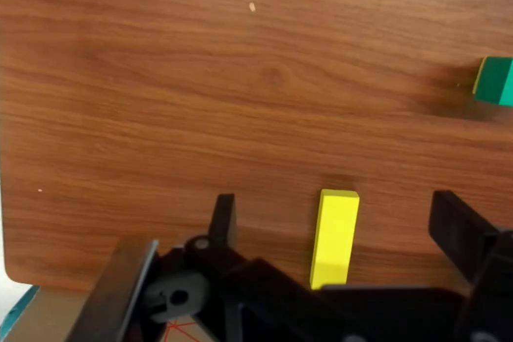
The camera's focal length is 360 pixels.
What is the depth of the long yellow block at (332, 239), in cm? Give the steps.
True size ≈ 3.1 cm
Endpoints: (315, 237), (352, 242)
Apparent size = √((352 − 315)² + (242 − 237)²) = 37 px
Depth = focal length × true size / apparent size = 360 × 3.1 / 37 = 30.2 cm
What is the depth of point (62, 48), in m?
0.27
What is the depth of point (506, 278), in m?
0.09
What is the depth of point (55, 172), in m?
0.30
